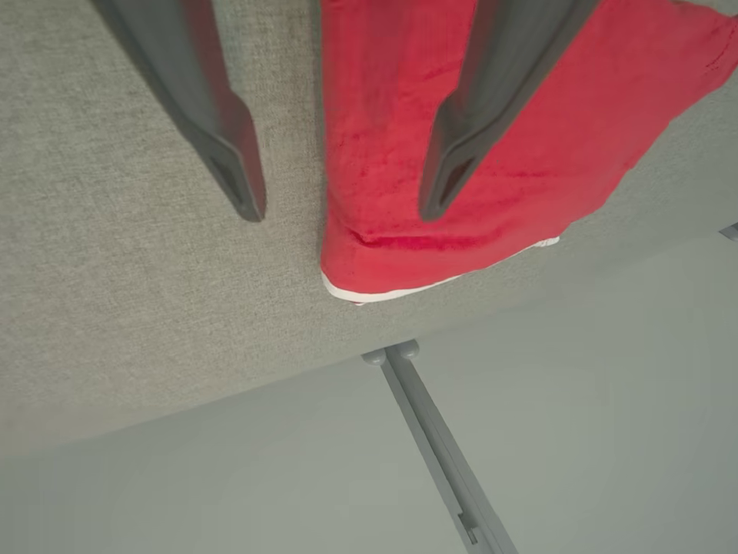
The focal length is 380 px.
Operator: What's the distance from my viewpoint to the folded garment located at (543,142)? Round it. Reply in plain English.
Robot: From where the picture was taken, the folded garment located at (543,142) is about 6in away.
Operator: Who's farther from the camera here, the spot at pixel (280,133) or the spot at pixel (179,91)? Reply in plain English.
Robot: Of the two, the spot at pixel (280,133) and the spot at pixel (179,91), the farther is the spot at pixel (280,133).
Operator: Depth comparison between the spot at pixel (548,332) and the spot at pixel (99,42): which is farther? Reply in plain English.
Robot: Comparing how far the spot at pixel (548,332) and the spot at pixel (99,42) are from the camera, the farther is the spot at pixel (548,332).
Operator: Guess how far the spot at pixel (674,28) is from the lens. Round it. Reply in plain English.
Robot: The spot at pixel (674,28) sits 5in from the camera.
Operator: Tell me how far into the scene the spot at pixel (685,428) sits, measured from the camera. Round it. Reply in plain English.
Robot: Looking through the camera, the spot at pixel (685,428) is about 25in away.
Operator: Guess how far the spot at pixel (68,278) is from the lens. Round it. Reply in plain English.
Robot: From the look of it, the spot at pixel (68,278) is 6in from the camera.
